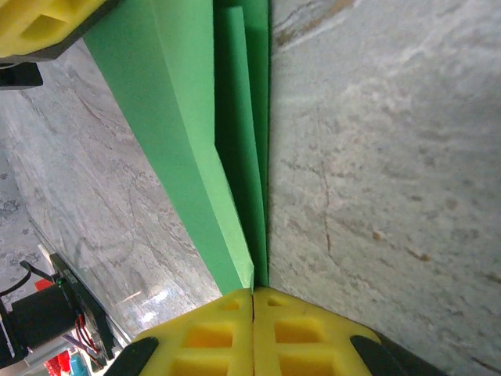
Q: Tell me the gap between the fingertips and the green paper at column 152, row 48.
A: About 8.4 centimeters.
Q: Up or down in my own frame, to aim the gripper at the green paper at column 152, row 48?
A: Up.
